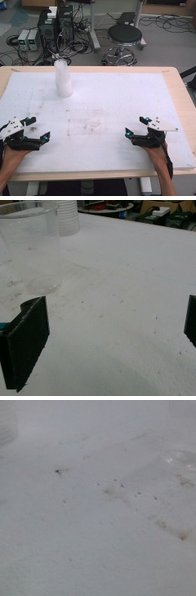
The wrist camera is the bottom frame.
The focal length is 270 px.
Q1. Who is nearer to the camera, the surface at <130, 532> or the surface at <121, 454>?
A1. The surface at <130, 532>

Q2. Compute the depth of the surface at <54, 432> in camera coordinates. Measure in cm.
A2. Around 31 centimetres

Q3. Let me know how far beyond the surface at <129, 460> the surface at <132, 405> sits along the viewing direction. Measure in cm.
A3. Around 14 centimetres

